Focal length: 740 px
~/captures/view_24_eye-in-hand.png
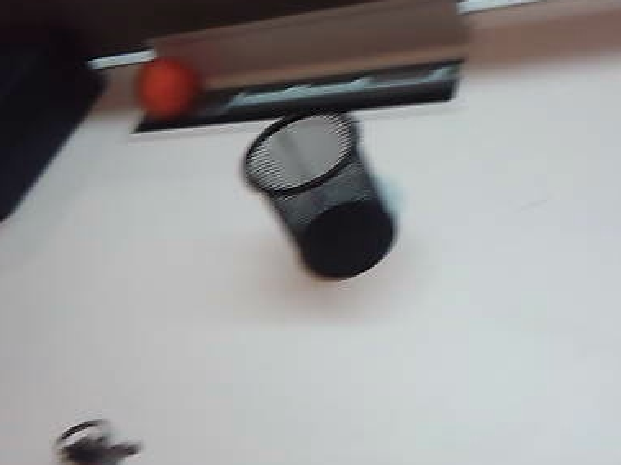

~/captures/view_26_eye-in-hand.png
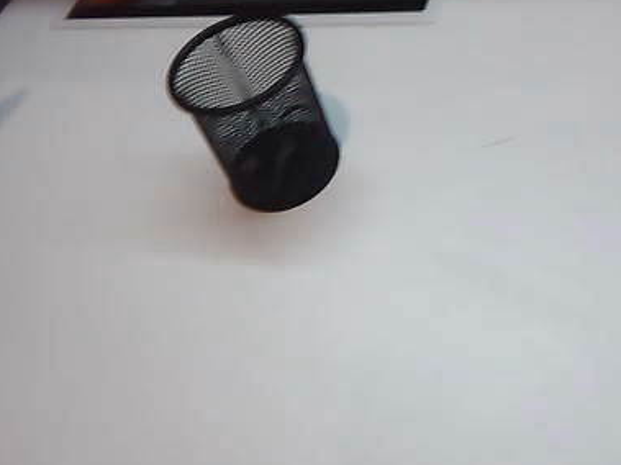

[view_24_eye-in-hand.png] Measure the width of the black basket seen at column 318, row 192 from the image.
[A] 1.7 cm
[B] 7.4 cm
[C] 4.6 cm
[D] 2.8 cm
B
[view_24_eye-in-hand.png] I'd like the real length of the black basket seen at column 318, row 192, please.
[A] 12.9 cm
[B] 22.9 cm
A
